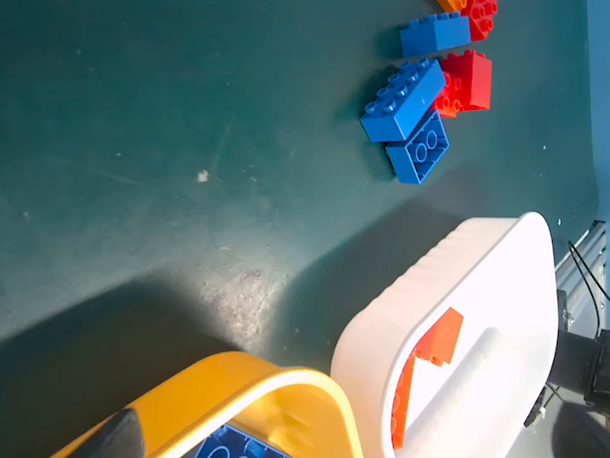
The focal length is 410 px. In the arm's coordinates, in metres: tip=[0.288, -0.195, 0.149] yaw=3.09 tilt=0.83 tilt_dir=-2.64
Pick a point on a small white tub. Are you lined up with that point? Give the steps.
Small white tub: at (493, 393)
Going straight down, the gripper lands at: (144, 285)
Offset right in the picture ≈ 0.291 m
Offset up in the picture ≈ -0.149 m
Picture right, in the arm's axes = (cos(yaw), sin(yaw)) = (cos(3.09), sin(3.09)) = (-0.999, 0.052)
Picture up, in the arm's axes = (-sin(yaw), cos(yaw)) = (-0.052, -0.999)
Move = offset right × picture right + offset up × picture up = 0.291 × (-0.999, 0.052) + (-0.149) × (-0.052, -0.999) = (-0.283, 0.164) m
Target = tip + move = (0.288, -0.195) + (-0.283, 0.164) = (0.005, -0.031) m
Length of the move = √((-0.283)² + 0.164²) = 0.327 m
Lined up (within 0.02 m)? 0.327 ≥ 0.02, so no
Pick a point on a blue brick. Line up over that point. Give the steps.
Blue brick: at (404, 100)
Going straight down, the gripper lands at: (144, 285)
Offset right in the picture ≈ 0.154 m
Offset up in the picture ≈ 0.091 m
Picture right, in the arm's axes = (cos(yaw), sin(yaw)) = (cos(3.09), sin(3.09)) = (-0.999, 0.052)
Picture up, in the arm's axes = (-sin(yaw), cos(yaw)) = (-0.052, -0.999)
Move = offset right × picture right + offset up × picture up = 0.154 × (-0.999, 0.052) + 0.091 × (-0.052, -0.999) = (-0.159, -0.083) m
Target = tip + move = (0.288, -0.195) + (-0.159, -0.083) = (0.129, -0.278) m
Length of the move = √((-0.159)² + (-0.083)²) = 0.179 m
Lined up before the move (within 0.02 m)? 0.179 ≥ 0.02, so no
